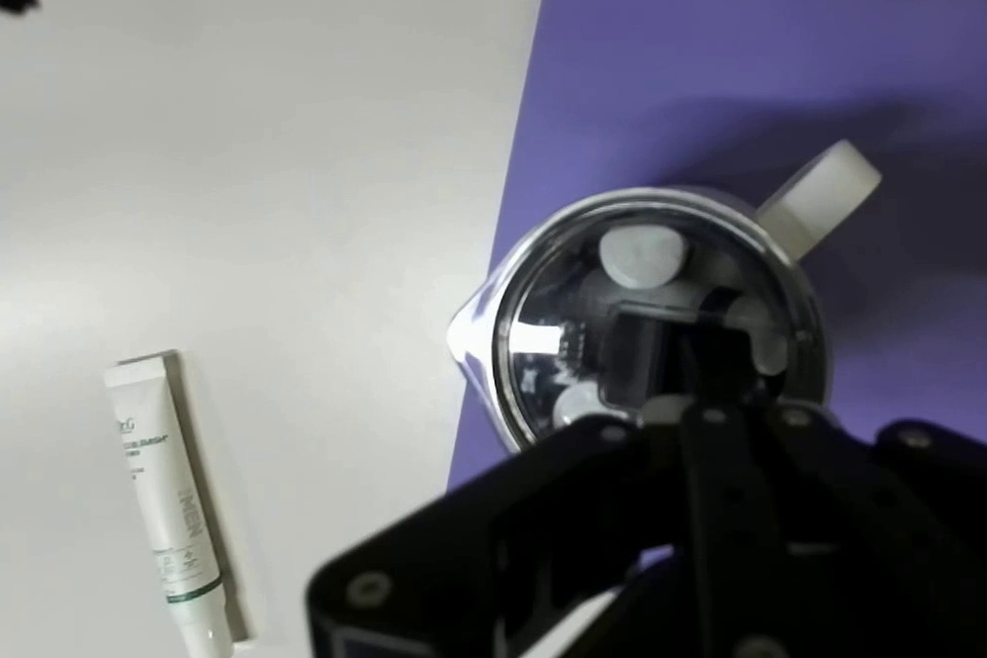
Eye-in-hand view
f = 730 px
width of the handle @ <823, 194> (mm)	17
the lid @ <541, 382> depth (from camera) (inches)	7.4
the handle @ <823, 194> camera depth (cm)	17.6
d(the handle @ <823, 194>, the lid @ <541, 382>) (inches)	3.3
